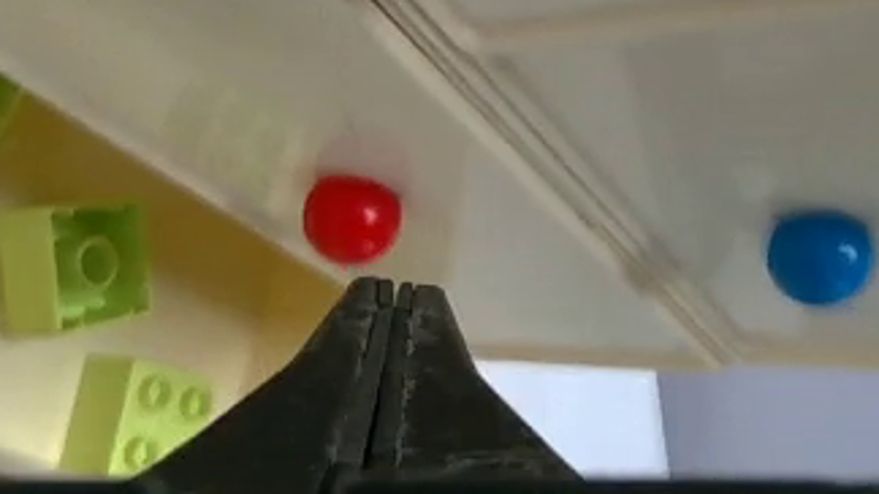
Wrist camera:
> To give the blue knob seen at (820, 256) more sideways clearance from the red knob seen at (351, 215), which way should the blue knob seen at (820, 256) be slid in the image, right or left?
right
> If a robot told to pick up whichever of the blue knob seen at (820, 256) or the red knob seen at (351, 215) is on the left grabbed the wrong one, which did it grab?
the blue knob
